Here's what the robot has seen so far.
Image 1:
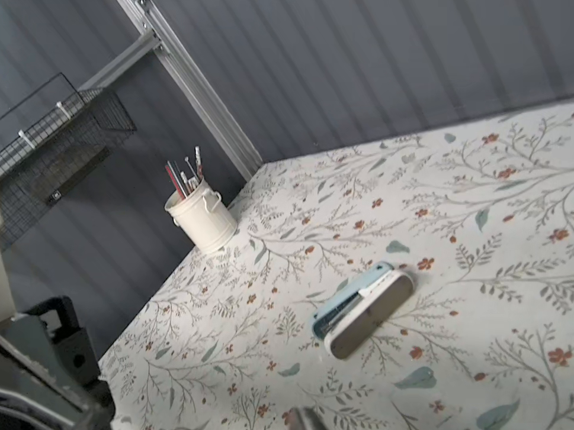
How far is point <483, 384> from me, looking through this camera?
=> Maybe 340 millimeters.
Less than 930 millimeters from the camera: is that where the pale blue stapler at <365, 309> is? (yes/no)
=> Yes
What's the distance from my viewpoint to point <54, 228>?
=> About 704 millimeters.
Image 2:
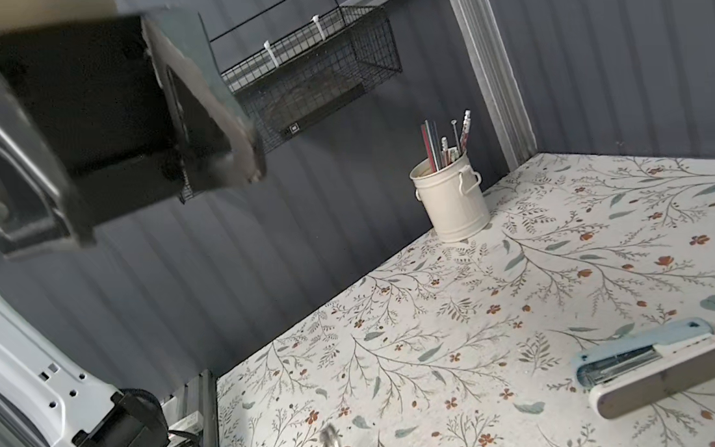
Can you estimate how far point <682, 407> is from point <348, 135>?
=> Straight line: 609 millimeters.
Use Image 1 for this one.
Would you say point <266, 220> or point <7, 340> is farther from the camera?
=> Point <266, 220> is the farther one.
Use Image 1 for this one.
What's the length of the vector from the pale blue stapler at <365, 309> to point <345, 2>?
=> Best guess: 426 millimeters.
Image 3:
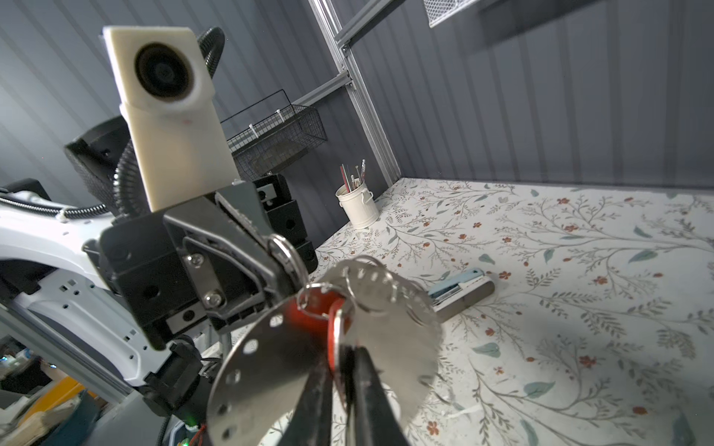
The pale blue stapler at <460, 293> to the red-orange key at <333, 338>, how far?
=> ~355 millimeters
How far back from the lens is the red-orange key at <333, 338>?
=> 84 millimeters or so.
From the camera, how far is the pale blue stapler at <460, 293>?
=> About 382 millimeters.
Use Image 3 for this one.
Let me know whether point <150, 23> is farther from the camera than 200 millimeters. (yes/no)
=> Yes
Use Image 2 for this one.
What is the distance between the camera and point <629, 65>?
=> It's about 641 millimeters away.
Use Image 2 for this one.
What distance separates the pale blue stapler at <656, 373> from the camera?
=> Estimated at 321 millimeters.
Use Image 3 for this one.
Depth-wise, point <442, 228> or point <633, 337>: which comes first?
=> Point <633, 337> is nearer.
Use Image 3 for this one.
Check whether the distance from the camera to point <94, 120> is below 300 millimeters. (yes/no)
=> No
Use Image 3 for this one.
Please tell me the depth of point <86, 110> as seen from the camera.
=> About 557 millimeters from the camera.
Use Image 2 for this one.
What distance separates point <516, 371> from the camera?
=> Somewhere near 423 millimeters.
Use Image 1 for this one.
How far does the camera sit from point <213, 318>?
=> Roughly 597 millimeters.
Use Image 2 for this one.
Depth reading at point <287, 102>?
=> About 694 millimeters from the camera.
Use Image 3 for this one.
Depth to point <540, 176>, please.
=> Roughly 550 millimeters.
